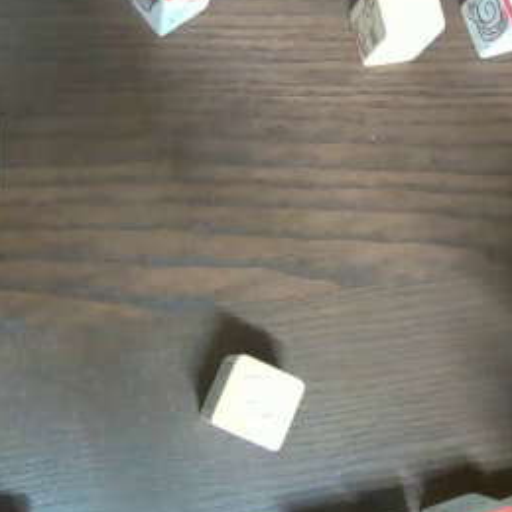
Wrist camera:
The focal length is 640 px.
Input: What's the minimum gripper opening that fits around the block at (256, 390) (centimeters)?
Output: 3.5 centimetres
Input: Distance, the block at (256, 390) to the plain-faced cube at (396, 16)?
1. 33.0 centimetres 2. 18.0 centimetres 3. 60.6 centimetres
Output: 2
